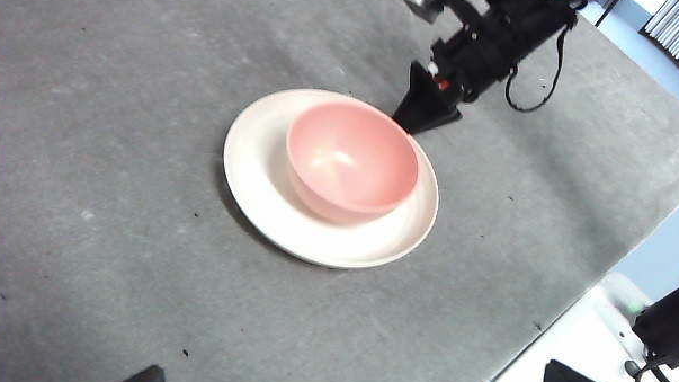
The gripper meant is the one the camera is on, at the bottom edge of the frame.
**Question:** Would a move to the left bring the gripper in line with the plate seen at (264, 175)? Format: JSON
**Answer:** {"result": true}

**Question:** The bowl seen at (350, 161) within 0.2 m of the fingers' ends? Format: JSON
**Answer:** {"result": false}

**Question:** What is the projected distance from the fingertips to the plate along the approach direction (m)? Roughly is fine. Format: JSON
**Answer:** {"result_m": 0.36}

